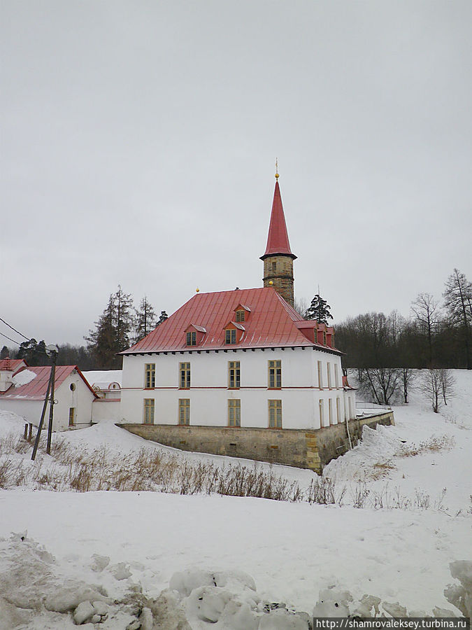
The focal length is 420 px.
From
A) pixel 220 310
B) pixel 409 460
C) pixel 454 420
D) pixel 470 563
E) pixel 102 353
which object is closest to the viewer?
pixel 470 563

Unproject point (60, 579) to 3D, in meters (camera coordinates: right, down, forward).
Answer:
(-1.90, 2.85, 4.59)

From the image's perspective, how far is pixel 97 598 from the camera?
4.27m

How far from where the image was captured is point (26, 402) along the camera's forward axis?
2598cm

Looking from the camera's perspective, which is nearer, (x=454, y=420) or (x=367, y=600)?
(x=367, y=600)

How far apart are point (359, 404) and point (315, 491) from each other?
3985cm

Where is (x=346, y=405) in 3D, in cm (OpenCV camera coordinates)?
(811, 664, 3117)

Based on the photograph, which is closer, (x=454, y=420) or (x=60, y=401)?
(x=60, y=401)

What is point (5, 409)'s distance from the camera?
1037 inches

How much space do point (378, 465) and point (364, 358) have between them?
3339cm

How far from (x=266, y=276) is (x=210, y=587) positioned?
28068 mm

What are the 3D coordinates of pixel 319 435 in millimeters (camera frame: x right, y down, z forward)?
(4489, 6469, 22922)

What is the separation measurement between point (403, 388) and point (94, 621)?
5093cm

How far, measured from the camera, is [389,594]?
4613 millimetres

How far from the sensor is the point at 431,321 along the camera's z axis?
5259 centimetres

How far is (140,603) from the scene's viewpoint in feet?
14.0

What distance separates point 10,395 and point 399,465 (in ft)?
76.5

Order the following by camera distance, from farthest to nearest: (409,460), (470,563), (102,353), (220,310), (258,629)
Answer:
(102,353) → (220,310) → (409,460) → (470,563) → (258,629)

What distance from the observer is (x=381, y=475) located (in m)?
19.7

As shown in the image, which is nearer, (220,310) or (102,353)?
(220,310)

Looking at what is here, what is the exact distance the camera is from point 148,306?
189 ft

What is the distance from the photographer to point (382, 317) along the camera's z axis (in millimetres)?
65938

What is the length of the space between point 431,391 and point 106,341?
121 ft
